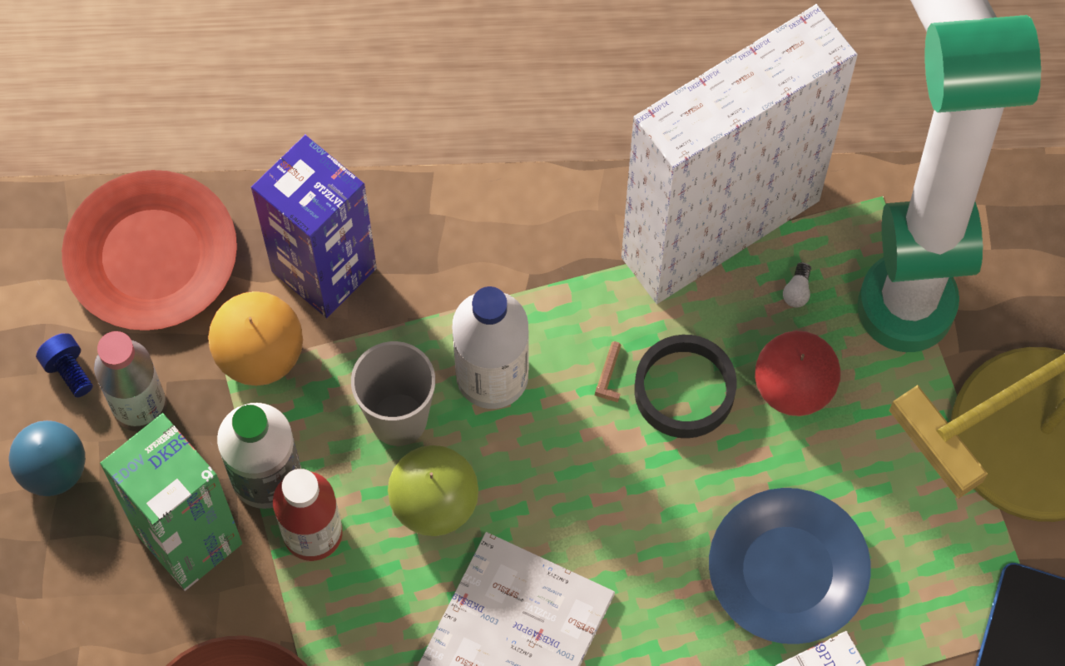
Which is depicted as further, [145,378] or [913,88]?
[913,88]

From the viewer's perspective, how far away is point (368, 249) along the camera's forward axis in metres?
2.234

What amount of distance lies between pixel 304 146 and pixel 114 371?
253mm

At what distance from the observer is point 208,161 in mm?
3046

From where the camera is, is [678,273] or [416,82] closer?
[678,273]

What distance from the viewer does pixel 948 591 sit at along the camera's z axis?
2.174m

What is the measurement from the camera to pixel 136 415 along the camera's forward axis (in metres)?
2.191

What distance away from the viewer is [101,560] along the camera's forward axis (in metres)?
2.184

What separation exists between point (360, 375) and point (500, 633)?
256 mm

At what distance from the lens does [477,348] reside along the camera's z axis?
211.9cm

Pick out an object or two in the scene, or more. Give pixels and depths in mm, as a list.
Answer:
- cup [394,390]: 2230 mm

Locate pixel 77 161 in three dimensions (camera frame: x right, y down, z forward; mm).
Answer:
(-562, -212, 3046)

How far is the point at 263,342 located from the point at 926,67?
2.116 feet

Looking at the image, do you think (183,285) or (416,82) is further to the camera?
(416,82)

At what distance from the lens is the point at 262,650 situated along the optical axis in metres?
2.112

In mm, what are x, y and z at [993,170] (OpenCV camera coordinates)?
(434, -153, 2327)

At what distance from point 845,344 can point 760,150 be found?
252 millimetres

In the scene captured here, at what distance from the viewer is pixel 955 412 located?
7.281 ft
